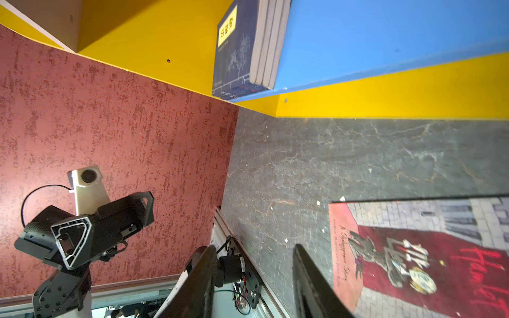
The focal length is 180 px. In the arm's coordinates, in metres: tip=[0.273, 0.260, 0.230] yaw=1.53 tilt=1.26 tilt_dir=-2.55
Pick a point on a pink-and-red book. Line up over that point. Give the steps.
Pink-and-red book: at (427, 256)
Going straight down, the gripper lands at: (427, 245)
Offset right in the picture ≈ -0.004 m
Offset up in the picture ≈ -0.009 m
Picture right, in the arm's axes = (cos(yaw), sin(yaw)) = (cos(1.53), sin(1.53)) = (0.041, 0.999)
Picture up, in the arm's axes = (-sin(yaw), cos(yaw)) = (-0.999, 0.041)
Move = offset right * picture right + offset up * picture up = -0.004 * (0.041, 0.999) + (-0.009) * (-0.999, 0.041) = (0.009, -0.004) m
Goal = tip + move = (0.273, 0.260) + (0.009, -0.004) = (0.282, 0.256) m
Distance to move = sqrt(0.009^2 + (-0.004)^2) = 0.010 m
Lined up before moving (within 0.02 m)? 0.010 < 0.02, so yes
